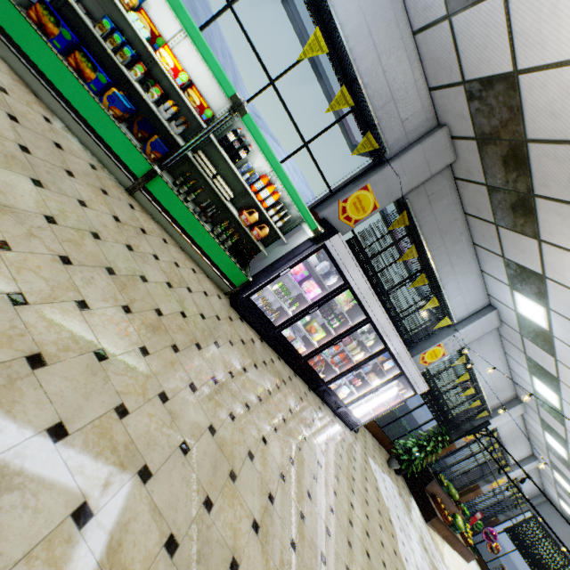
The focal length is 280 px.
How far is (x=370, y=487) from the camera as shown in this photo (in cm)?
612

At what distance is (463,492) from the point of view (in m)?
13.1

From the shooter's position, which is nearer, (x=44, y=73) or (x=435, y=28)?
(x=44, y=73)

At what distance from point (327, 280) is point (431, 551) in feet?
26.8

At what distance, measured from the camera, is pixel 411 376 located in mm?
6875

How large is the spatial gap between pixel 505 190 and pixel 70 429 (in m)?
6.38

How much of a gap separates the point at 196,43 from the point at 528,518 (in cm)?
2285

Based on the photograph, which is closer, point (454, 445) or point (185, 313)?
point (185, 313)

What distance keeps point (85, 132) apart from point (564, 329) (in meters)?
8.76

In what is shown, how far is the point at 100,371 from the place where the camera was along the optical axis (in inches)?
80.3

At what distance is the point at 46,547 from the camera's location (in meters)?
1.28

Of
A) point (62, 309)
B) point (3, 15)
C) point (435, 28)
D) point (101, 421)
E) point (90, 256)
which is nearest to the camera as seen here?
point (101, 421)

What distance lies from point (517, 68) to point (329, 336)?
494 centimetres

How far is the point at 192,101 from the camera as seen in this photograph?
13.5 ft

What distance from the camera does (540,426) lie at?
392 inches

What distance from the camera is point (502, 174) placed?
4.66 meters

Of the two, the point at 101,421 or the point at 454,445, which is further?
the point at 454,445

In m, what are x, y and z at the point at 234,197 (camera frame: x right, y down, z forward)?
(-0.90, -1.58, 5.12)

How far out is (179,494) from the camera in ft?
6.63

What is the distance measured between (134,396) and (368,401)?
6617 mm

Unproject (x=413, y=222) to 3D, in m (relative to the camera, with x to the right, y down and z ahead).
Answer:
(2.76, -1.34, 6.10)

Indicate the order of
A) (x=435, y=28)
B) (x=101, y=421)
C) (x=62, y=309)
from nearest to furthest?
1. (x=101, y=421)
2. (x=62, y=309)
3. (x=435, y=28)

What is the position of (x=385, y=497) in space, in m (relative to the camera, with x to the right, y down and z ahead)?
(2.36, 5.01, 6.72)
